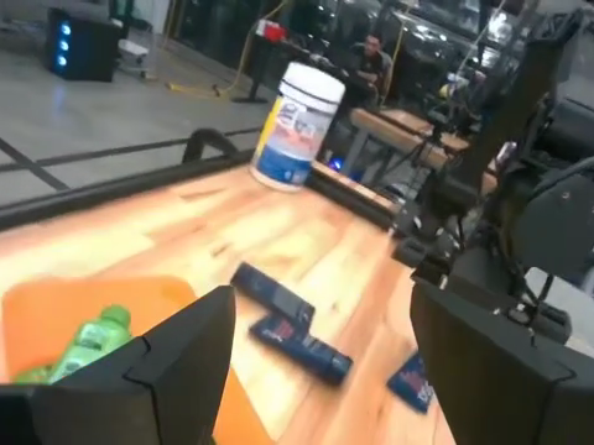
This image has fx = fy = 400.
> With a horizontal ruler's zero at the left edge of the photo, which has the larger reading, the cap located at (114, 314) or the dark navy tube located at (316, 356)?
the dark navy tube
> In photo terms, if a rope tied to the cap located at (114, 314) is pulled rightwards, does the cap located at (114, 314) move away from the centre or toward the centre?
toward the centre
